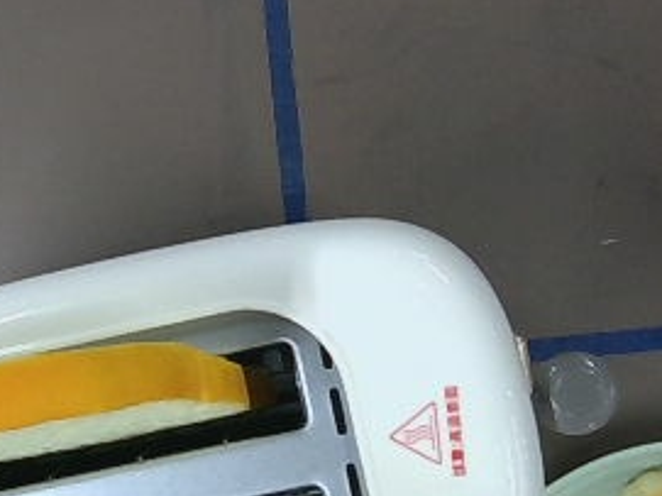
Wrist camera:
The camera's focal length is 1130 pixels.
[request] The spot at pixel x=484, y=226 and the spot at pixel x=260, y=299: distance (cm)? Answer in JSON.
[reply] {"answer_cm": 18.1}
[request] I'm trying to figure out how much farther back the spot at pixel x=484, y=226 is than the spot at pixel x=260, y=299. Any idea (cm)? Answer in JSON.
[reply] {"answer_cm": 16.0}
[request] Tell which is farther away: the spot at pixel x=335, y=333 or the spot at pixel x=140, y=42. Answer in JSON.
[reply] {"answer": "spot at pixel x=140, y=42"}
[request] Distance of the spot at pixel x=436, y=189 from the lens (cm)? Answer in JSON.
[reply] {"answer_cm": 46.8}
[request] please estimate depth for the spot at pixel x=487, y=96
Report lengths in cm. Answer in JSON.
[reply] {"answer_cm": 46.6}
